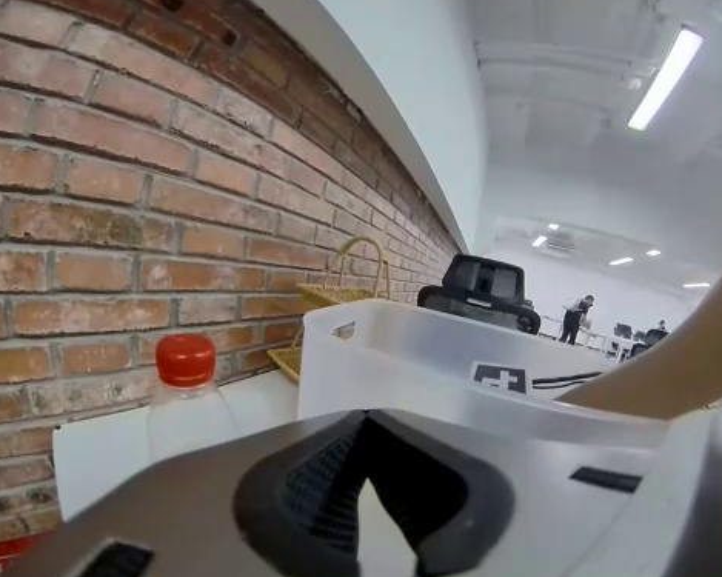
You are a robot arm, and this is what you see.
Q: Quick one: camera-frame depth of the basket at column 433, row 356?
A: 13.4 inches.
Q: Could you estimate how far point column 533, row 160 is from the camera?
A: 85.0 inches.
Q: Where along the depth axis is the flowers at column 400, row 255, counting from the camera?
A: Not found.
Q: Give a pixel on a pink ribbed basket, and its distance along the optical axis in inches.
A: Pink ribbed basket not found.
